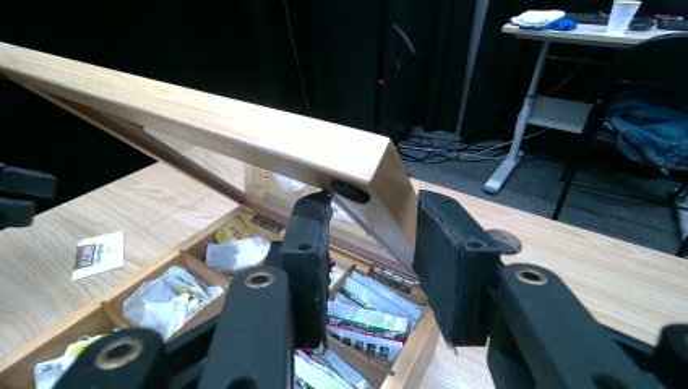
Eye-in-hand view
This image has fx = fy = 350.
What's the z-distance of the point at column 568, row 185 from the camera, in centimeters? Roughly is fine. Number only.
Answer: 137
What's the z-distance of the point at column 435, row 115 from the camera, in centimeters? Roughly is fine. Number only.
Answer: 241
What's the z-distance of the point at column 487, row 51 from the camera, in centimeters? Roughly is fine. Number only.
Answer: 202
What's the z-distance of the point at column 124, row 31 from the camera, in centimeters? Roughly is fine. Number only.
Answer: 97
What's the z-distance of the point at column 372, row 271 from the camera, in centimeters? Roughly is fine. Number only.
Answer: 29
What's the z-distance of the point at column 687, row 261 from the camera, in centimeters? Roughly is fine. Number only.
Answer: 41
